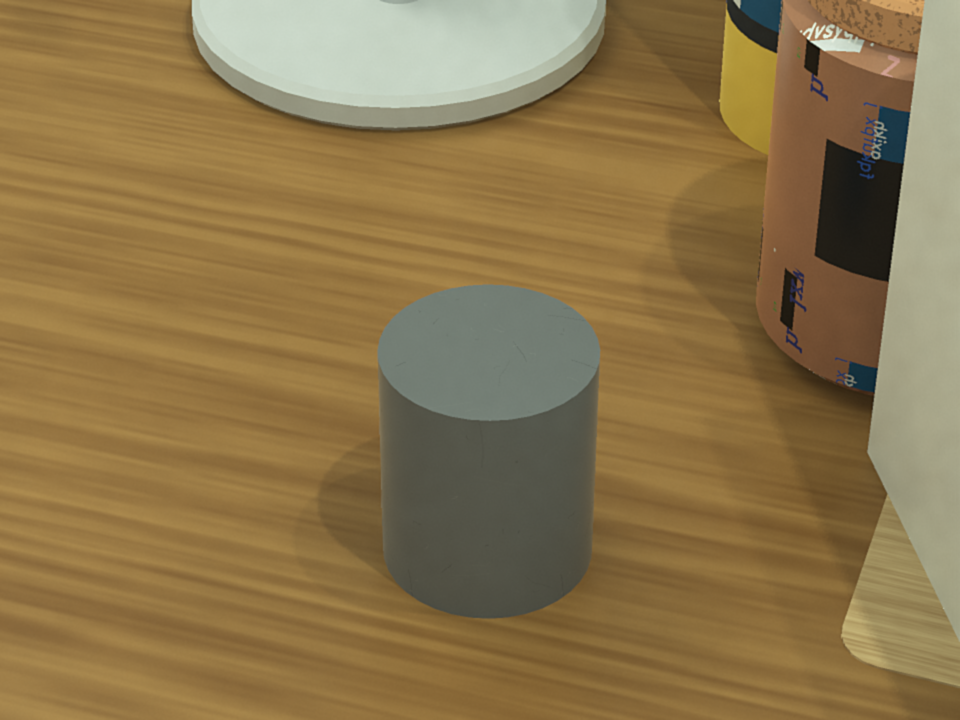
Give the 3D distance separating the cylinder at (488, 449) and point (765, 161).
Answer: They're about 24.9 centimeters apart.
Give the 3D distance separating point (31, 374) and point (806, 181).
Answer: They're about 23.8 centimeters apart.
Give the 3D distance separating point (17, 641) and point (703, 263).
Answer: They're about 26.0 centimeters apart.
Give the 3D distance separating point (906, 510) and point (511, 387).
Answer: They're about 12.9 centimeters apart.
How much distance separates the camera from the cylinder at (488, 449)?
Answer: About 64.3 centimeters from the camera.
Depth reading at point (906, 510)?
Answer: Around 70.4 centimeters.
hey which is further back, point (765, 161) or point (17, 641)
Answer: Point (765, 161) is further away.
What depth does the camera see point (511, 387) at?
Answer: Its depth is about 64.8 centimeters.
